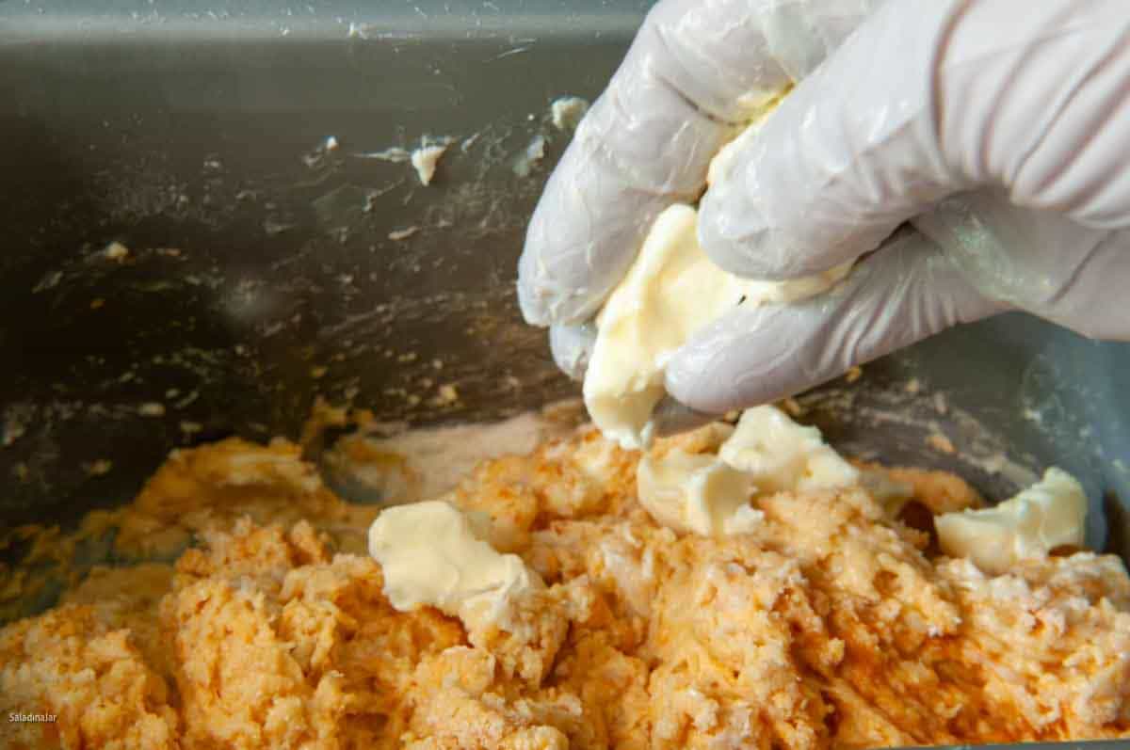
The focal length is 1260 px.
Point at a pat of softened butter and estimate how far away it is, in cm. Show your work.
Position in the image: (666, 322)
Edge pixels: (589, 412), (716, 265)
Span in the image = √((716 - 589)² + (412 - 265)²) = 194 px
True span ≈ 3.3 cm
Distance from the camera = focal length × true span / span in the image = 1260 × 3.3 / 194 = 21.4 cm
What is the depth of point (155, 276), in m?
0.248
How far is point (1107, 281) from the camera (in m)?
0.179
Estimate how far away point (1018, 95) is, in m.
0.155
